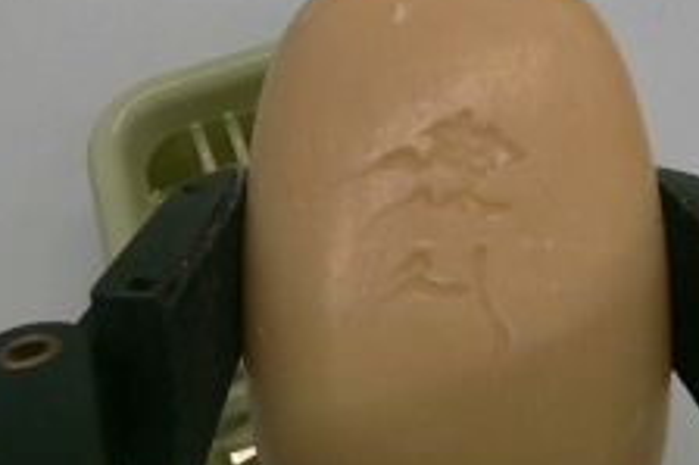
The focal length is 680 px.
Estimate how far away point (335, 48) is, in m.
0.09
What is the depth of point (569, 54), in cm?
8.6
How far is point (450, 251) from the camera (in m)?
0.08
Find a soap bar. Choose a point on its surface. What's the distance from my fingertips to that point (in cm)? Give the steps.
Where the fingertips would meet: pixel (432, 223), depth ≈ 11.4 cm
Soap bar: pixel (454, 291), depth ≈ 7.6 cm
Ahead = object depth - fingertip depth = 7.6 - 11.4 = -3.8 cm
Right of the fingertips ≈ -0.1 cm
Down from the fingertips ≈ 0.5 cm
Straight-line distance = √(ahead² + right² + down²) = √((-3.8)² + (-0.1)² + 0.5²) = 3.8 cm
